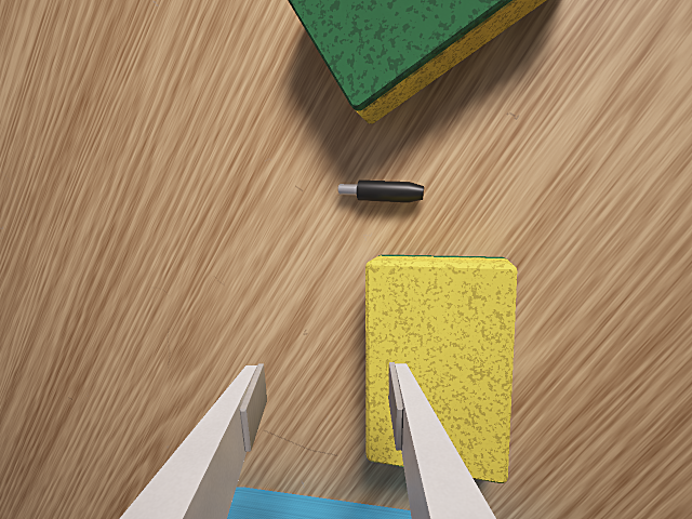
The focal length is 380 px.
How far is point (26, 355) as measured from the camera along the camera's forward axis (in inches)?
11.12

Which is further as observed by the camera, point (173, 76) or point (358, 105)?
point (173, 76)

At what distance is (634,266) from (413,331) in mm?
103

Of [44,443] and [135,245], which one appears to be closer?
[135,245]

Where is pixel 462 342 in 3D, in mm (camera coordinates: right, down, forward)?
(51, 36, 166)

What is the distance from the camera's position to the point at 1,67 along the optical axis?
256mm

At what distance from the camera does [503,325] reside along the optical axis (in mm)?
160

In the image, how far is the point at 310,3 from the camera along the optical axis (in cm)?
16.3

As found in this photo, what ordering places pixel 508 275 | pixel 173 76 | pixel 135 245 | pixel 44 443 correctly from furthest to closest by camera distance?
pixel 44 443
pixel 135 245
pixel 173 76
pixel 508 275

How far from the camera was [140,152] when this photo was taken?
23.4 cm

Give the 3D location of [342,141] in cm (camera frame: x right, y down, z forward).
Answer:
(-0.2, -6.2, 19.9)

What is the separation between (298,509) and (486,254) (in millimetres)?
179

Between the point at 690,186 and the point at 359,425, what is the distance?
194mm

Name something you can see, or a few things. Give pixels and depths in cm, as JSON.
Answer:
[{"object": "sponge", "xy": [443, 351], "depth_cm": 16.9}, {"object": "plug", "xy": [384, 190], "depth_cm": 18.6}]

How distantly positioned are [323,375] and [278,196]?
10.5 cm

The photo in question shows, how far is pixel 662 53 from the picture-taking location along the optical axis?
0.519 ft

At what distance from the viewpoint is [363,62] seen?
0.160 meters

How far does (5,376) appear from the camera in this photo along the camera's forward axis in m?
0.291
